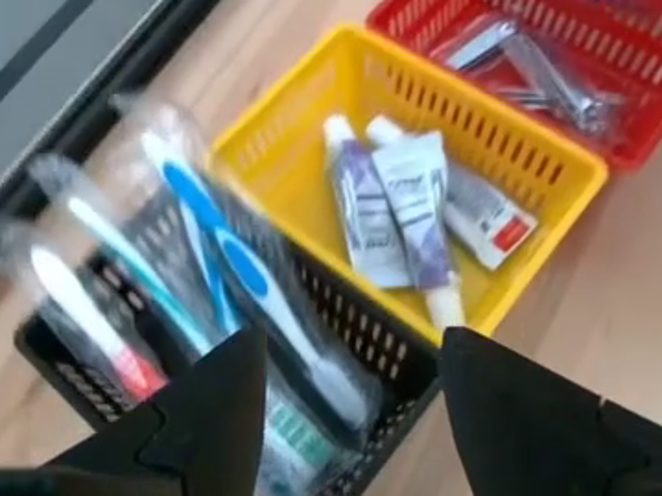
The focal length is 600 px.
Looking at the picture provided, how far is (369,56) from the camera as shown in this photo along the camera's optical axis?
12.36 inches

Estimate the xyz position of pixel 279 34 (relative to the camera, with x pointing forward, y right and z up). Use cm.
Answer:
(38.6, -3.4, 13.8)

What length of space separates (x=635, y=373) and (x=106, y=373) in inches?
9.40

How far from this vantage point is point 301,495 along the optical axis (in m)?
0.23

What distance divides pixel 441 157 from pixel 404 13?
0.296 feet

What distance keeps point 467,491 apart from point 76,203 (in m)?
0.21

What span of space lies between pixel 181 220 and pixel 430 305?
0.12 metres

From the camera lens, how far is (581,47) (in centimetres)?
35.7

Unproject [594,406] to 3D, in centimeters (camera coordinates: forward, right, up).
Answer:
(7.4, 3.2, -1.9)

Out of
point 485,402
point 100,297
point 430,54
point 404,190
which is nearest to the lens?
point 485,402

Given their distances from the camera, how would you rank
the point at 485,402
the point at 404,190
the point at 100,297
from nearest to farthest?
1. the point at 485,402
2. the point at 100,297
3. the point at 404,190

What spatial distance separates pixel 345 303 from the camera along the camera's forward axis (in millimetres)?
258

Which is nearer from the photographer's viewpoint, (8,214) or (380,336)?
(380,336)

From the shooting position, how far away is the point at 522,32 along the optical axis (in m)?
0.36

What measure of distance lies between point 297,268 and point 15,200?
6.83 inches

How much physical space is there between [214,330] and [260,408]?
158 millimetres

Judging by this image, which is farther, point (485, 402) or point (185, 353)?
point (185, 353)

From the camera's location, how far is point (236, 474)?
8.0 cm

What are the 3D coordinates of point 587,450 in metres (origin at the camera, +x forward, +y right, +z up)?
(0.063, 0.027, -0.021)

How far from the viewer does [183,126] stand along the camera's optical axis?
260 mm

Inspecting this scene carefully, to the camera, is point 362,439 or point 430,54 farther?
point 430,54

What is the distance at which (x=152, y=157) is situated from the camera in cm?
25.9

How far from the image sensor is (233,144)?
290 millimetres
